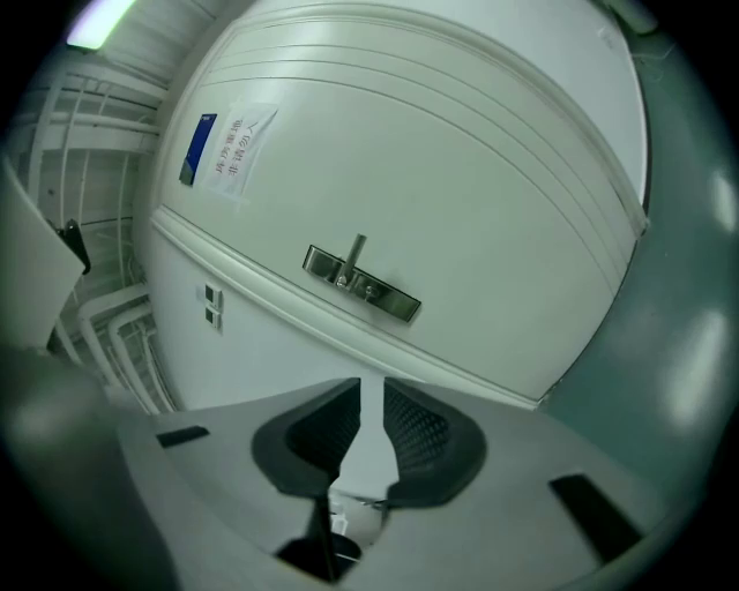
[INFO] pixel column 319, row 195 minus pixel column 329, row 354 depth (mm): -146
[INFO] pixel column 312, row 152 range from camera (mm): 348
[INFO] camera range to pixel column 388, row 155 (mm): 336
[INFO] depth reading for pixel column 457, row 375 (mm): 500
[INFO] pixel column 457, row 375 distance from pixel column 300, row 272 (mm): 574
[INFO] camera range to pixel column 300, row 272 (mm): 454
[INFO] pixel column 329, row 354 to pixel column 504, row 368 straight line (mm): 589
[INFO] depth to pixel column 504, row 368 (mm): 481
